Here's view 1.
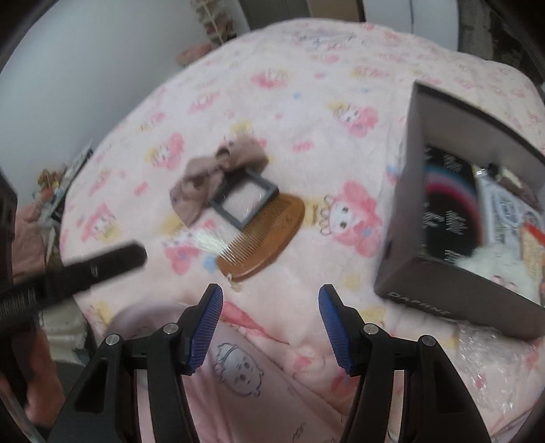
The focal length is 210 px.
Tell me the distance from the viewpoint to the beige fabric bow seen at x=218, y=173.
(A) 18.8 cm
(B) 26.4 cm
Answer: B
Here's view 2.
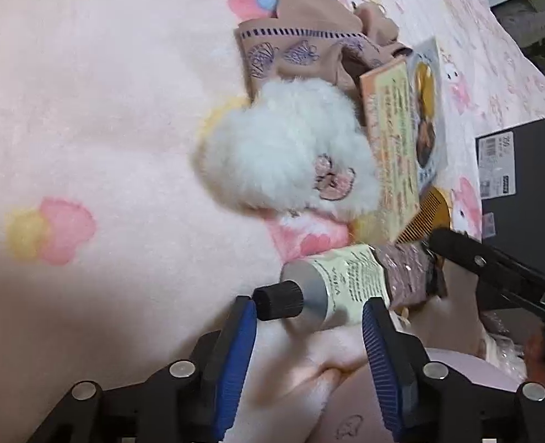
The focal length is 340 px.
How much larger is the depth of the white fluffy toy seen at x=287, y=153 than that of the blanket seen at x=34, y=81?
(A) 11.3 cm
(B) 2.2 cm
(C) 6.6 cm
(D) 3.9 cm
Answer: D
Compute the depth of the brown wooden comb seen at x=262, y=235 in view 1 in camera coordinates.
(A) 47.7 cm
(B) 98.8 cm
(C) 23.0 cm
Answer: C
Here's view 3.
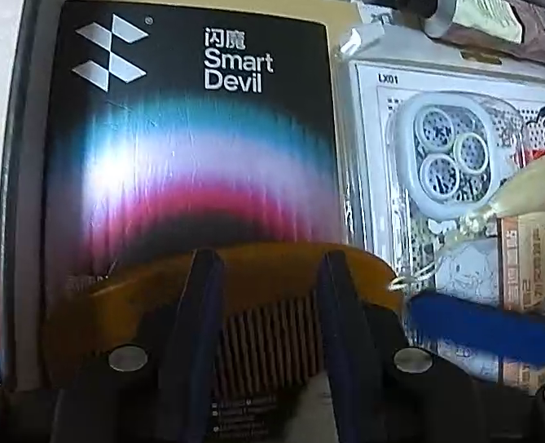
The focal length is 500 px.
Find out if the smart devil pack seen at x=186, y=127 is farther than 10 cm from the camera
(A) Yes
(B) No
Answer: A
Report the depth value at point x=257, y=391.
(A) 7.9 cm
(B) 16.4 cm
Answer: B
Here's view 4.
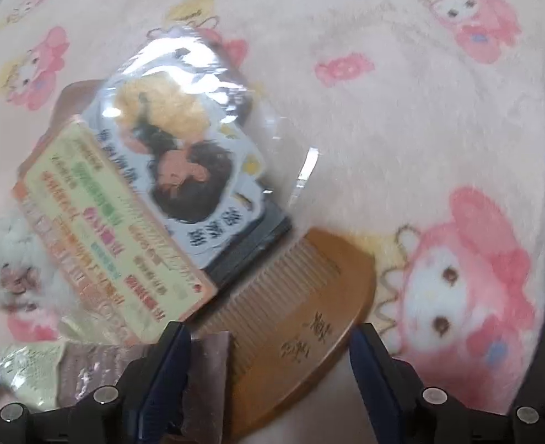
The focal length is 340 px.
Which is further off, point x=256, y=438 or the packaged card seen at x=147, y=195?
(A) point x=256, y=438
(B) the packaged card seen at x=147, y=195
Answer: B
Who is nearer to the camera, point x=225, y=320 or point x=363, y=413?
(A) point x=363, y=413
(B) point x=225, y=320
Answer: A
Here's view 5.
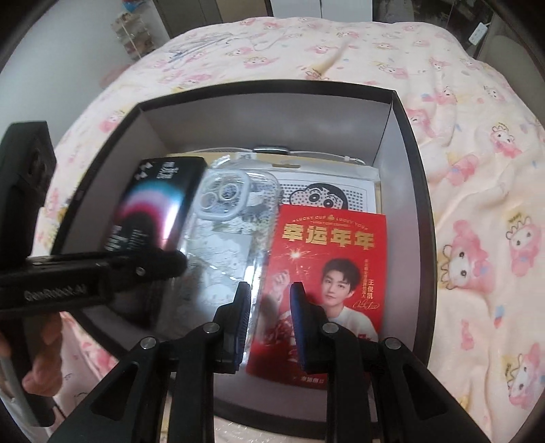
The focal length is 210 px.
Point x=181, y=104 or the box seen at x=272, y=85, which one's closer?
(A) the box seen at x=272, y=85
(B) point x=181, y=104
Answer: A
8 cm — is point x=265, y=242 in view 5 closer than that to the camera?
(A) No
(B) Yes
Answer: A
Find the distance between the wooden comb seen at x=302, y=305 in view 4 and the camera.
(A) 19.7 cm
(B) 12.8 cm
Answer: B
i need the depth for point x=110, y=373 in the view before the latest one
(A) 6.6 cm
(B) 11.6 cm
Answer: B
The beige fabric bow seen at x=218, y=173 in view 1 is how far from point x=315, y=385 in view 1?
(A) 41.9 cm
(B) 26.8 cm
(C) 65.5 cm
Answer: B
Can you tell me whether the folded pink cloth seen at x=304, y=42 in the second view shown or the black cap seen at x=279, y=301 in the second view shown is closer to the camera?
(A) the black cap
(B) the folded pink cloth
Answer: A
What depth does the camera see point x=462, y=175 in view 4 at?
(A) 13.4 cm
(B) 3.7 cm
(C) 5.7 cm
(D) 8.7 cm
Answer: A
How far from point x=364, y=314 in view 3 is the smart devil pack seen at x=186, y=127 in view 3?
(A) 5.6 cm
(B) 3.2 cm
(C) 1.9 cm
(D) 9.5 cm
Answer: D
